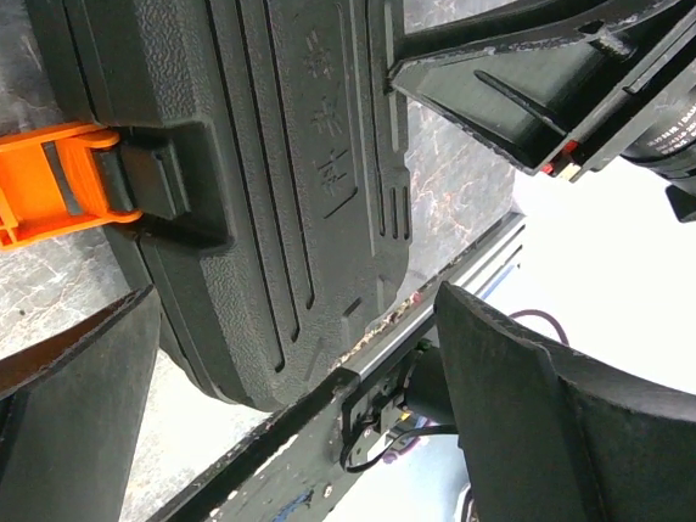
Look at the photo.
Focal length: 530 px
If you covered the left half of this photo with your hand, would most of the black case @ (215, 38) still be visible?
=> No
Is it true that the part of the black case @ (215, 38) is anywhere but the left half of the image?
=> No
